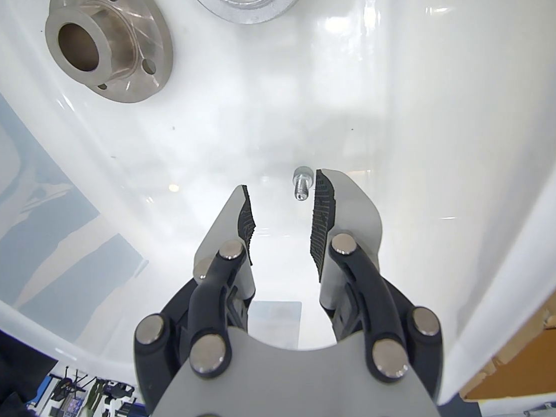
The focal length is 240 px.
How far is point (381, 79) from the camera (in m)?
0.11
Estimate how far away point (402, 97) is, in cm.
11.4
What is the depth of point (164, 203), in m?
0.18
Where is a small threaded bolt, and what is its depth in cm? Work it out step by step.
Position in the image: (304, 175)
Endpoints: (303, 166), (303, 200)
Apparent size = 200 - 166 = 34 px
Actual size ≈ 2.1 cm
Depth = focal length · actual size / apparent size = 240 · 2.1 / 34 = 14.8 cm
